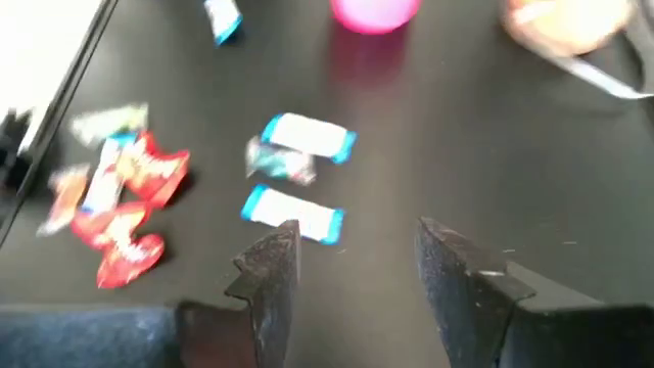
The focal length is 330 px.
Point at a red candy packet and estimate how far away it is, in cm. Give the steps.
Position in the image: (153, 172)
Opposite edges: (125, 148), (178, 184)
Size in the image = sqrt((178 - 125)^2 + (184 - 148)^2) = 64 px
True size ≈ 6.3 cm
Depth = focal length * true size / size in the image = 330 * 6.3 / 64 = 32.5 cm
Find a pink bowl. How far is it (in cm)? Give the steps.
Position in the image: (373, 16)
Opposite edges: (336, 16), (412, 16)
Size in the image = 412 - 336 = 76 px
True size ≈ 10.2 cm
Depth = focal length * true size / size in the image = 330 * 10.2 / 76 = 44.3 cm
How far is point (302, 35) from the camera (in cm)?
43.8
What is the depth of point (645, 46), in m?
0.432
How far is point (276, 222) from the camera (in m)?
0.327
